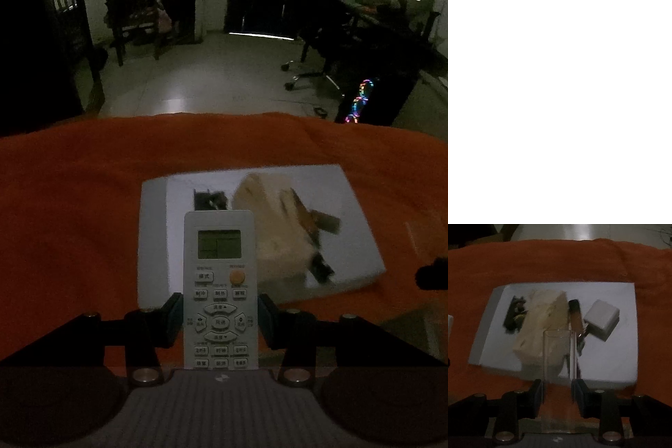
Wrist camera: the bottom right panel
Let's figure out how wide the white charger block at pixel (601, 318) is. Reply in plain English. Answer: About 6.7 centimeters.
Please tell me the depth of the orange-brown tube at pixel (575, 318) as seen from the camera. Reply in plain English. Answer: I'd estimate 38.9 centimeters.
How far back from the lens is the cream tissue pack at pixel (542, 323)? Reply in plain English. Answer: It's about 32.8 centimeters away.
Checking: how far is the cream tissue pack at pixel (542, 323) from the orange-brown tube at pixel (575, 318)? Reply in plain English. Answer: The distance is about 9.0 centimeters.
